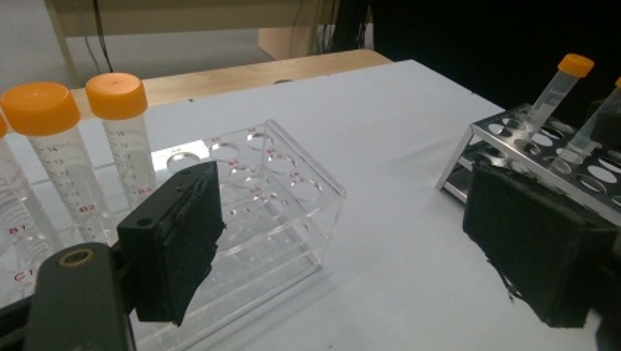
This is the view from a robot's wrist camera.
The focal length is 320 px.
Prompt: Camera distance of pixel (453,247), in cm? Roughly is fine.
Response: 25 centimetres.

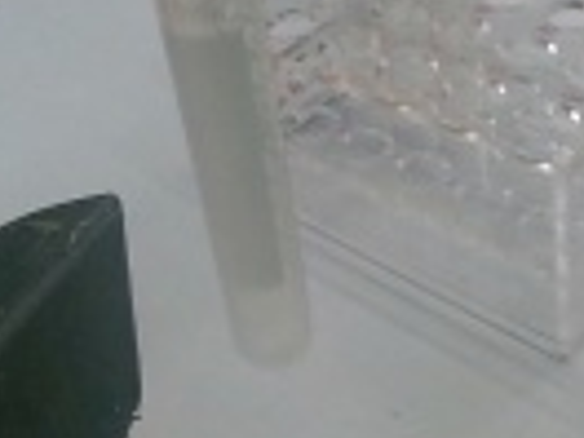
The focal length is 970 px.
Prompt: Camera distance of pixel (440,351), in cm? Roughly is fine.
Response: 28 centimetres.

